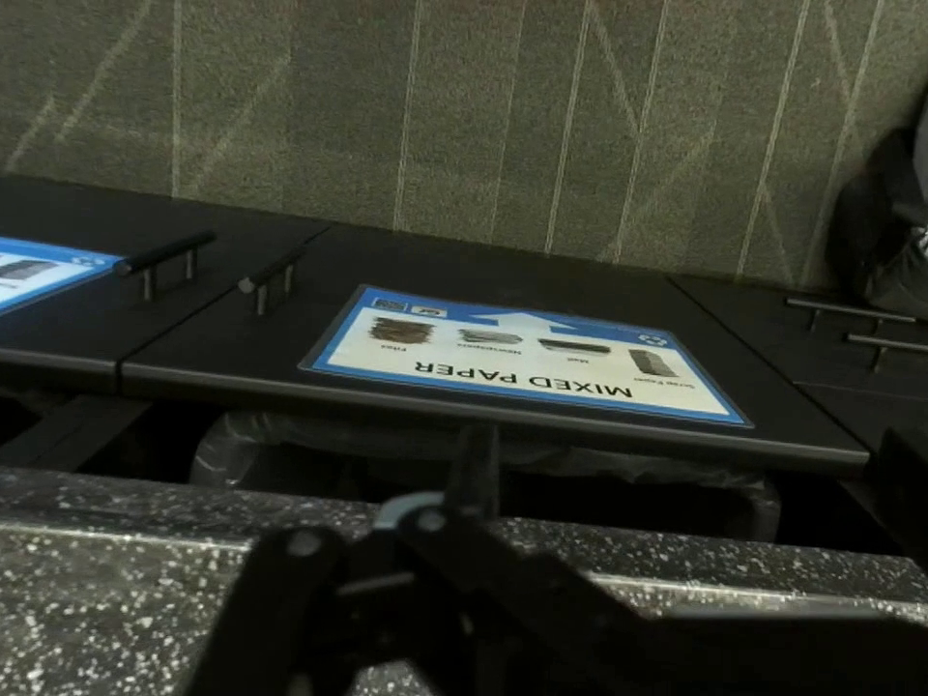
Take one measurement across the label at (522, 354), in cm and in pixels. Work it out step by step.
Real size ≈ 28.6 cm
Edge pixels: (330, 327), (709, 381)
Size in pixels = √((709 - 330)² + (381 - 327)²) = 383 px
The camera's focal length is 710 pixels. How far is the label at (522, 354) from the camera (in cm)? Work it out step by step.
Depth = focal length × real size / size in pixels = 710 × 28.6 / 383 = 53.0 cm
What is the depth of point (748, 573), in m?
0.28
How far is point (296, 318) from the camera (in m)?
0.52
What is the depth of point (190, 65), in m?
0.95
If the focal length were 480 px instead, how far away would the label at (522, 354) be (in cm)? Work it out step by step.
Depth = focal length × real size / size in pixels = 480 × 28.6 / 383 = 35.8 cm
